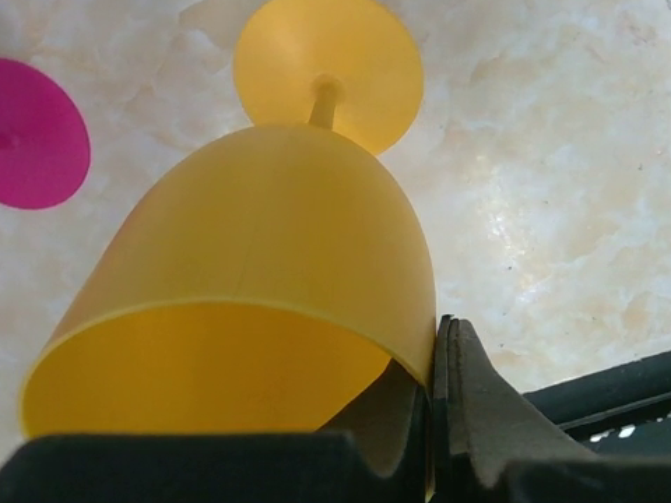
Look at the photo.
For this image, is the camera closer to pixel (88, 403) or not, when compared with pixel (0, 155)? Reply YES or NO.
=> YES
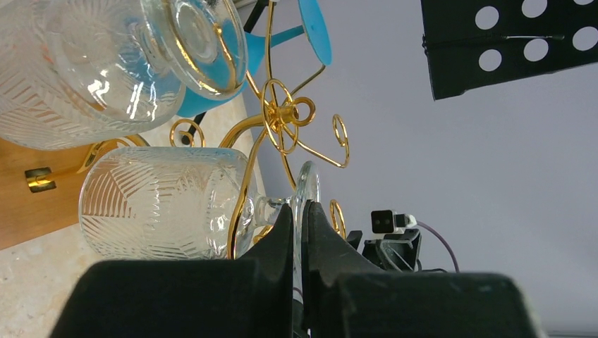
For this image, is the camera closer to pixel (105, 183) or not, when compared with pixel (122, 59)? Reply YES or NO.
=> NO
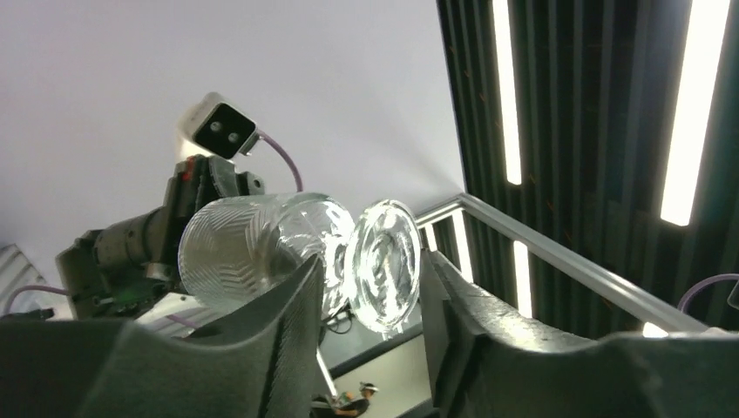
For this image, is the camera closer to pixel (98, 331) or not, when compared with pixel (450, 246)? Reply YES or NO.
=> YES
